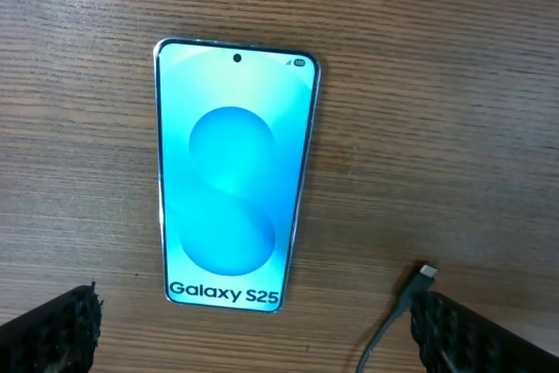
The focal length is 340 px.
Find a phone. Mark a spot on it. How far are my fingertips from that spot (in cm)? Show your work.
Where the fingertips would meet: at (259, 306), depth ≈ 9.5 cm
Phone: at (237, 88), depth ≈ 14.5 cm
Forward = object depth − fingertip depth = 14.5 − 9.5 = 5.0 cm
Right of the fingertips ≈ -1.0 cm
Down from the fingertips ≈ -7.6 cm
Distance = √(forward² + right² + down²) = √(5.0² + (-1.0)² + (-7.6)²) = 9.2 cm
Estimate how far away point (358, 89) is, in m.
0.15
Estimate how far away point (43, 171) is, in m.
0.17
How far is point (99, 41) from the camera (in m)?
0.15
